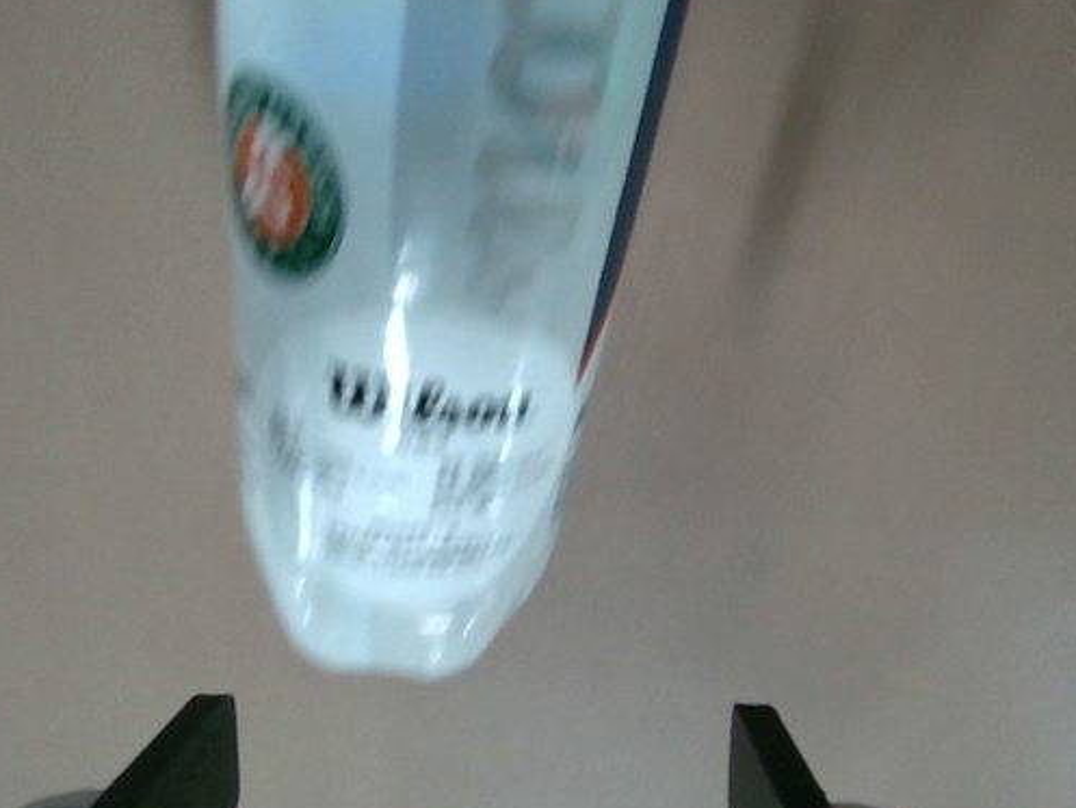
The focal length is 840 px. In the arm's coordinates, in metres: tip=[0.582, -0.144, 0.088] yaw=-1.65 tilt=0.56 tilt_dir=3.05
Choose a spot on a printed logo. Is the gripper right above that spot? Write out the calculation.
Printed logo: pixel (286, 191)
Where the gripper would land: (490, 627)
Gap right in the picture: about -0.024 m
Gap up in the picture: about 0.103 m
Picture right, in the arm's axes = (cos(yaw), sin(yaw)) = (cos(-1.65), sin(-1.65)) = (-0.079, -0.997)
Picture up, in the arm's axes = (-sin(yaw), cos(yaw)) = (0.997, -0.079)
Move = gap right * picture right + gap up * picture up = -0.024 * (-0.079, -0.997) + 0.103 * (0.997, -0.079) = (0.105, 0.016) m
Target = tip + move = (0.582, -0.144) + (0.105, 0.016) = (0.687, -0.128) m
Length of the move = sqrt(0.105^2 + 0.016^2) = 0.106 m
Lined up (within 0.02 m)? 0.106 >= 0.02, so no
